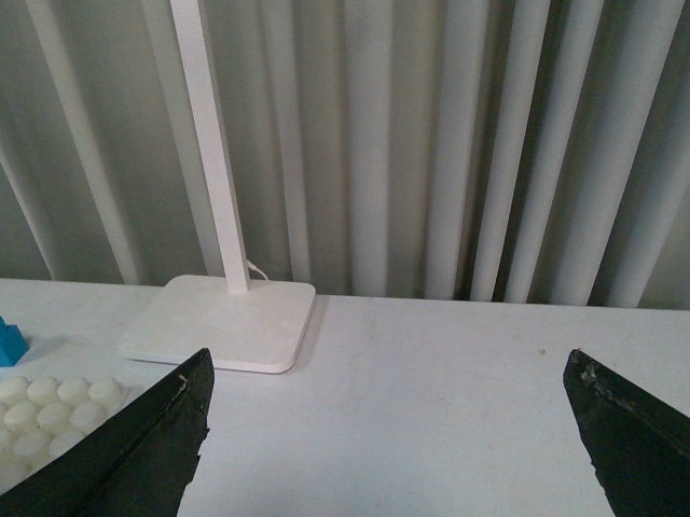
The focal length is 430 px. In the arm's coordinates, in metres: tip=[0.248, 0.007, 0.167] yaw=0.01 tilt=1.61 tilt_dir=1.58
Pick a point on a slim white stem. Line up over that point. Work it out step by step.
Slim white stem: pixel (204, 139)
Going straight down, the gripper lands: below the picture
Error right in the picture ≈ -0.154 m
Error up in the picture ≈ 0.372 m
Picture right, in the arm's axes = (cos(yaw), sin(yaw)) = (cos(0.01), sin(0.01)) = (1.000, 0.010)
Picture up, in the arm's axes = (-sin(yaw), cos(yaw)) = (-0.010, 1.000)
Move = error right · picture right + error up · picture up = -0.154 · (1.000, 0.010) + 0.372 · (-0.010, 1.000) = (-0.158, 0.370) m
Goal = tip + move = (0.248, 0.007) + (-0.158, 0.370) = (0.090, 0.377) m
Distance to move = √((-0.158)² + 0.370²) = 0.402 m
Lined up before moving (within 0.02 m)? 0.402 ≥ 0.02, so no
